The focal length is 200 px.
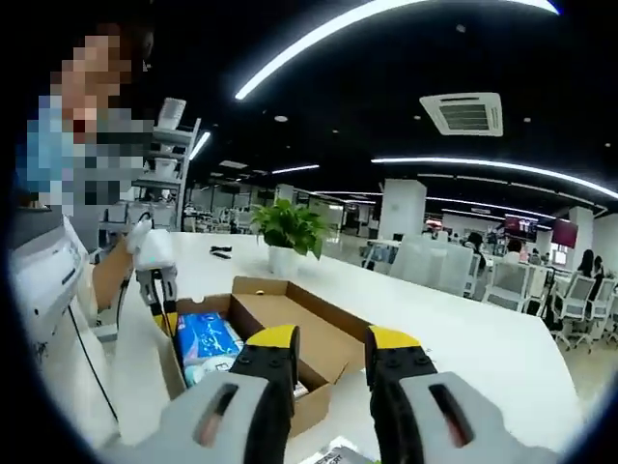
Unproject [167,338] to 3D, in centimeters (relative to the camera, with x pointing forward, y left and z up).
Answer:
(28.2, 32.6, -21.1)

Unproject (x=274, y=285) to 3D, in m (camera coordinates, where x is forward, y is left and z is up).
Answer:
(0.470, 0.122, -0.119)

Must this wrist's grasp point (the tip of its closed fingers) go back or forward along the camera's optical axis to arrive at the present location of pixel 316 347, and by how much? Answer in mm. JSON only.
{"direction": "forward", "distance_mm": 147}

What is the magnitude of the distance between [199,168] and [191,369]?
5.820m

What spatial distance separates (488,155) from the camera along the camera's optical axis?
2331mm

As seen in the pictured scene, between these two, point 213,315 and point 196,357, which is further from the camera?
point 213,315

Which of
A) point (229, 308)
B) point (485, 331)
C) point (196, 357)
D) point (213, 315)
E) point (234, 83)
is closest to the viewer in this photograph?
point (196, 357)

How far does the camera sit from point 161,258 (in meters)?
0.227

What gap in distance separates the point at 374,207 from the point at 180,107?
474.7 cm

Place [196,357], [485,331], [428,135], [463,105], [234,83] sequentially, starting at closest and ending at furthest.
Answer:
[196,357]
[485,331]
[463,105]
[234,83]
[428,135]

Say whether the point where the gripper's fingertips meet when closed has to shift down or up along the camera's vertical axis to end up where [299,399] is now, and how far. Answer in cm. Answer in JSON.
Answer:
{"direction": "down", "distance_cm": 11.1}

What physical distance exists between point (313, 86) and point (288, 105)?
0.660 metres

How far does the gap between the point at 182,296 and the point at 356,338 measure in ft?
1.633

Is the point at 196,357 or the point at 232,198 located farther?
the point at 232,198

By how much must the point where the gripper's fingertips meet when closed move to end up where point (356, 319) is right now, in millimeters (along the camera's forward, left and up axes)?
(229, -48, -101)

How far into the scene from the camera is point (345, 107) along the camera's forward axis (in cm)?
243.2

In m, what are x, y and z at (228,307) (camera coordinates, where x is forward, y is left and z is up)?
(0.376, 0.205, -0.152)

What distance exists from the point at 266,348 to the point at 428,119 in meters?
2.987

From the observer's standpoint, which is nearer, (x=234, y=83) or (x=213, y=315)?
(x=213, y=315)

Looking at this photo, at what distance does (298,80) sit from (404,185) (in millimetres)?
3912

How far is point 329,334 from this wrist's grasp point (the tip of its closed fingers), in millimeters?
238

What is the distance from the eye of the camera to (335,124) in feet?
9.634

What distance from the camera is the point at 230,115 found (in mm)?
2820

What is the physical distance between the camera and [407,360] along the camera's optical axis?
0.227ft

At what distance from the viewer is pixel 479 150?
2.328 meters

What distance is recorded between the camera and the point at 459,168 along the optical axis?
11.593 ft

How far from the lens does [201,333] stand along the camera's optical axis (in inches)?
10.41
